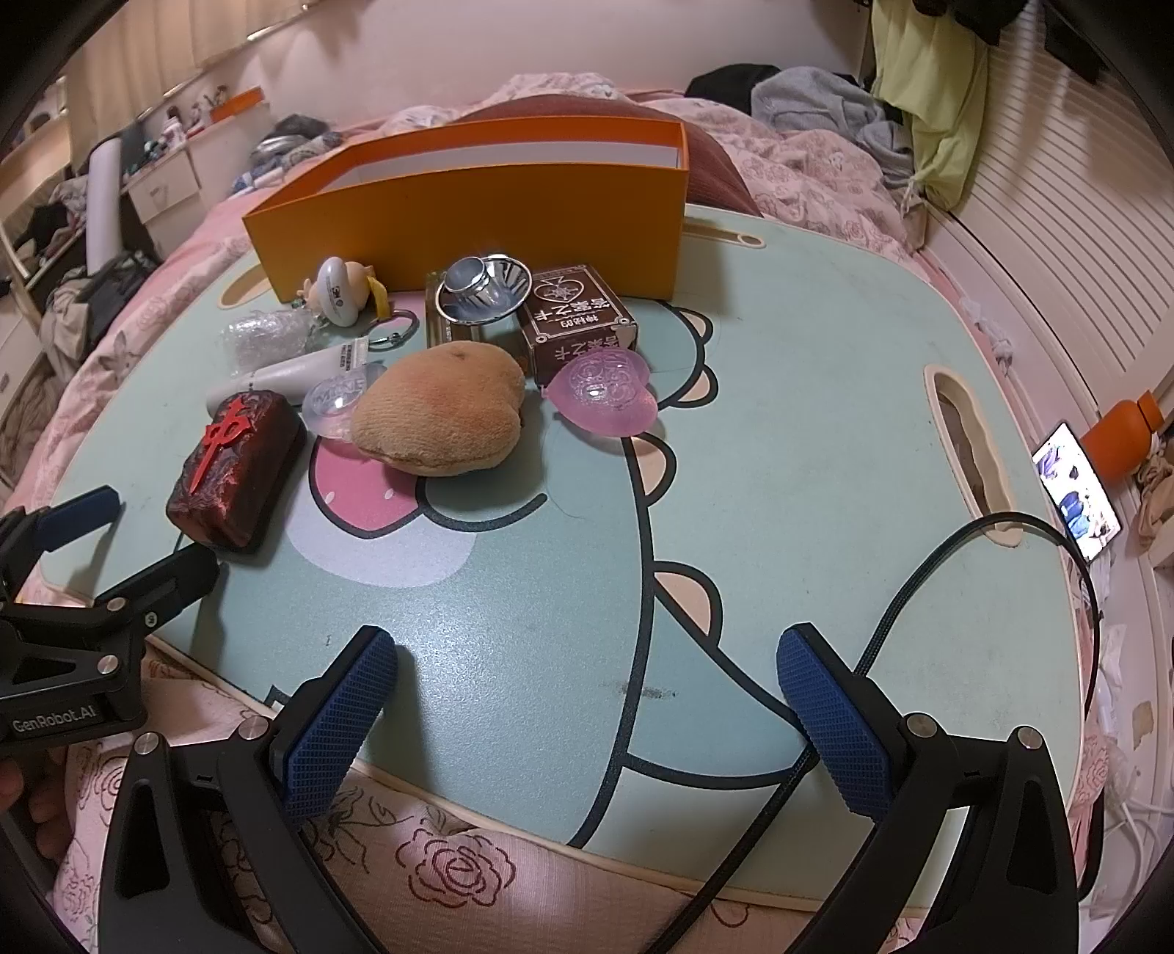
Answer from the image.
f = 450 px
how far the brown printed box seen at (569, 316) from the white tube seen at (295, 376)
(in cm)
About 11.6 centimeters.
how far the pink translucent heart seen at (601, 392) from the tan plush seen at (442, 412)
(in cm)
About 5.2 centimeters.
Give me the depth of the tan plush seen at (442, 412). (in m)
It's roughly 0.118 meters from the lens.
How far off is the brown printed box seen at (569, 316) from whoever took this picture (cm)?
Somewhere near 15.5 centimeters.
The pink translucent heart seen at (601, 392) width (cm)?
I'd say 3.0 centimeters.
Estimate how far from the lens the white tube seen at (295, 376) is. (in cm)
I'd say 15.5 centimeters.
